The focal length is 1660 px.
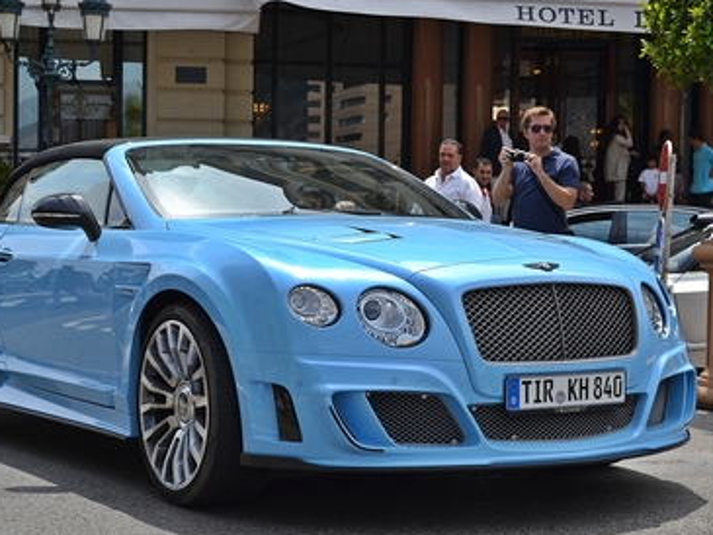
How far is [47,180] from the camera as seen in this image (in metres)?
7.99

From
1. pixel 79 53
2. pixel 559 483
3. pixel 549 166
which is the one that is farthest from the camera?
pixel 79 53

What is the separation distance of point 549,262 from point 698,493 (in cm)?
119

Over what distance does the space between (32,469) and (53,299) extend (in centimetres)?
74

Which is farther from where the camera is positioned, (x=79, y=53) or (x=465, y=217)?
(x=79, y=53)

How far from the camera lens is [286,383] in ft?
18.7

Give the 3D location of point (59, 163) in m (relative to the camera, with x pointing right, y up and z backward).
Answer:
(-1.43, 0.50, -7.98)

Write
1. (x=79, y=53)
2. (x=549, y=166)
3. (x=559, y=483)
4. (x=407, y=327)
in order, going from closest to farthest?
(x=407, y=327), (x=559, y=483), (x=549, y=166), (x=79, y=53)

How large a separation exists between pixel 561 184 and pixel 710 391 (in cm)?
148

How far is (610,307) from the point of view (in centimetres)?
615

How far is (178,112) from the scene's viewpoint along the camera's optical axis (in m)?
23.4

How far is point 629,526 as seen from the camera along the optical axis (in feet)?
19.2

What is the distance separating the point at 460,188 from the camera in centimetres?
1311

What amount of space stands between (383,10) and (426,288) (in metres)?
14.7

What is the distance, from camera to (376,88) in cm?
2451

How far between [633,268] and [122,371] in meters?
2.05

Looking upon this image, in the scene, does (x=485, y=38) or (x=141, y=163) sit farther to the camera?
(x=485, y=38)

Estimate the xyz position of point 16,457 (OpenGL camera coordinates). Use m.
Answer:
(-1.54, -0.86, -7.52)

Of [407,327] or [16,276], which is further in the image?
[16,276]

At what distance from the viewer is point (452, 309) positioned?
5.74 m

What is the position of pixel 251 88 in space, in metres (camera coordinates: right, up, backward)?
(-1.50, 2.54, -23.65)

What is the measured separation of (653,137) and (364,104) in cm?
427

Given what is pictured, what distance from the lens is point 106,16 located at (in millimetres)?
19478
